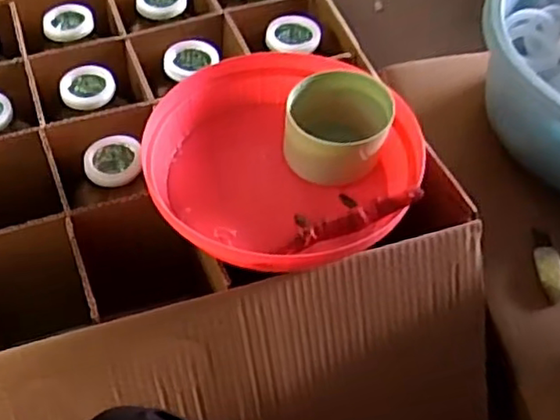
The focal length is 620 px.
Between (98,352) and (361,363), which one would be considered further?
(361,363)

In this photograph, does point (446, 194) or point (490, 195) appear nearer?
point (446, 194)

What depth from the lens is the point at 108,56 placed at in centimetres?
70.2

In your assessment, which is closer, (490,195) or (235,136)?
(235,136)

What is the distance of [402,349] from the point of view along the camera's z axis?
708mm

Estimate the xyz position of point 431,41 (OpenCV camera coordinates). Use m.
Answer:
(0.320, -0.364, 1.523)

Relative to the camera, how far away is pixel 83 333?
1.551 ft

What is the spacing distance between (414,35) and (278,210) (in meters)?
1.105

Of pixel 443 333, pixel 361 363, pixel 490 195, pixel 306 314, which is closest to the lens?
pixel 306 314

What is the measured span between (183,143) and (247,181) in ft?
0.245

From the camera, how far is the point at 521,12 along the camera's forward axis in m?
0.824

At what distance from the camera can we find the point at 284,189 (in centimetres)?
57.0

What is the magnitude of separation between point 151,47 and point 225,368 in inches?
14.87

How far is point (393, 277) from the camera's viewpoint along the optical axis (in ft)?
1.828

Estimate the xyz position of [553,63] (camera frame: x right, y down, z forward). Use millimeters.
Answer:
(292, -156, 784)

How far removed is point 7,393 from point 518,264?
567 mm

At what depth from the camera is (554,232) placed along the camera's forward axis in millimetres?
757

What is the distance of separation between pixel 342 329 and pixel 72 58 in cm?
42.3

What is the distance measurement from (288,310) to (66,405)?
0.203 m

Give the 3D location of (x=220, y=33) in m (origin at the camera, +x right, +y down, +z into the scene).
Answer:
(-0.073, -0.204, 0.753)

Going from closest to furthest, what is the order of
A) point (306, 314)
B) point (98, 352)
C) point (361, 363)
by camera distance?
point (98, 352)
point (306, 314)
point (361, 363)

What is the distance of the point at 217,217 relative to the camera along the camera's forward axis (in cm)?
54.8

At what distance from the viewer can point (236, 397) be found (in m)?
0.531
